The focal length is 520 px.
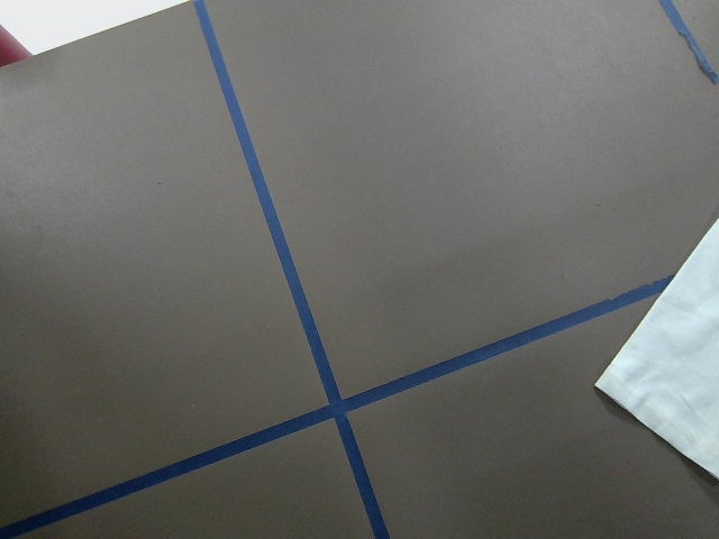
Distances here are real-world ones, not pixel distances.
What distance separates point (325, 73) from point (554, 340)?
30.3 cm

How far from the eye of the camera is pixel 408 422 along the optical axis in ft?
1.317

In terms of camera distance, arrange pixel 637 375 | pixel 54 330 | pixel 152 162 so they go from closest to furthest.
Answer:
pixel 637 375 → pixel 54 330 → pixel 152 162

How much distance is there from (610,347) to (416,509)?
0.194 meters

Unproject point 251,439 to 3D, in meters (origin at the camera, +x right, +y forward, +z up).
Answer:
(-0.084, 0.403, -0.129)

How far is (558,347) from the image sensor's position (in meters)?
0.409

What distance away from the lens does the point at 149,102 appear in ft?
1.544

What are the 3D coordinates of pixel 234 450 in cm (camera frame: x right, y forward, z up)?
(-9.7, 40.2, -13.7)

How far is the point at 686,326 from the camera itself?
0.408m

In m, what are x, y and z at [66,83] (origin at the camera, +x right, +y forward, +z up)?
(-0.269, 0.479, 0.174)

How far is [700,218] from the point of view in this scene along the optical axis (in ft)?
1.402

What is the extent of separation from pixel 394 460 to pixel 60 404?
268 mm

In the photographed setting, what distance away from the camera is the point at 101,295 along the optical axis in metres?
0.433

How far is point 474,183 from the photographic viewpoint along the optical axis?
0.442 m

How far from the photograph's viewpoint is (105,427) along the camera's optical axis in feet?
1.344

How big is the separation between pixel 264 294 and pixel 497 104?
25.9cm

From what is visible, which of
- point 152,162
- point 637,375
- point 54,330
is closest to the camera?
point 637,375

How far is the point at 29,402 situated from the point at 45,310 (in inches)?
2.93

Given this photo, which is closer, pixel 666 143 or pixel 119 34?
pixel 666 143

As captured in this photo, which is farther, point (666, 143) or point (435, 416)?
point (666, 143)

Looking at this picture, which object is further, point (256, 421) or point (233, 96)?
point (233, 96)

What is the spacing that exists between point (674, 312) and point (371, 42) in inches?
13.57

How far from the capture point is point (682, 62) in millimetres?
459
